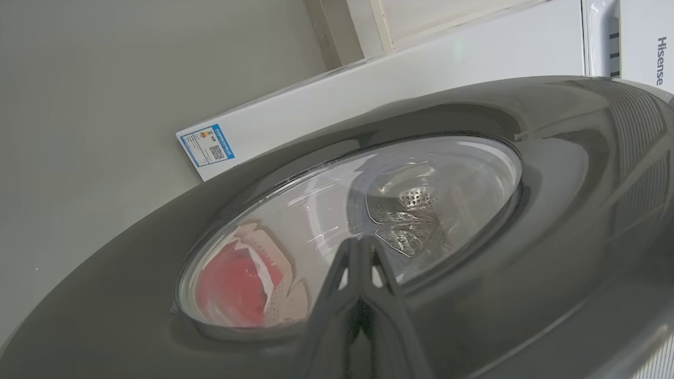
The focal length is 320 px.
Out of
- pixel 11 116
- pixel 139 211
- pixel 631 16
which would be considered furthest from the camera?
pixel 139 211

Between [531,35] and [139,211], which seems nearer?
[531,35]

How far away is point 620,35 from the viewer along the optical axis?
313 millimetres

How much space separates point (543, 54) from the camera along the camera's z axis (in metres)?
0.35

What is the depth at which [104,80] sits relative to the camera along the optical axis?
54.7 centimetres

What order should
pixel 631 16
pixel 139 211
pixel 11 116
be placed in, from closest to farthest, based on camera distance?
pixel 631 16 < pixel 11 116 < pixel 139 211

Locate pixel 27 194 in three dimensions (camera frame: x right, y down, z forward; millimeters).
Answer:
(-400, 6, 435)

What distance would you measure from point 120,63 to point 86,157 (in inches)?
7.09

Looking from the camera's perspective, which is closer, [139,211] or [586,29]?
[586,29]

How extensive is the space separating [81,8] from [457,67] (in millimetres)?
585

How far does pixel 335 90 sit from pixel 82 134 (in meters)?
0.39

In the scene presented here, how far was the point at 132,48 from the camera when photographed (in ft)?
1.93

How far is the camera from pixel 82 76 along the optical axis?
52.0 cm

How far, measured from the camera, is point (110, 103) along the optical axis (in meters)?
0.55

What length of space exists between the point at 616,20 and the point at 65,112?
726 mm

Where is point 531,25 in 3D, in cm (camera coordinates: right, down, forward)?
(22.0, -18.7, 34.0)

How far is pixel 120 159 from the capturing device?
0.55 metres

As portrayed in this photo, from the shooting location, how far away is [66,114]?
1.621ft

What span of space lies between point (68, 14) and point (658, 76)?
2.661 ft

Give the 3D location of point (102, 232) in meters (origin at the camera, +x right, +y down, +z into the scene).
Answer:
(-0.350, 0.065, 0.506)

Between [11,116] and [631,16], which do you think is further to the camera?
[11,116]

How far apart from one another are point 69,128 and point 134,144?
0.10m

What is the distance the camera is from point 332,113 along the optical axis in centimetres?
50.9
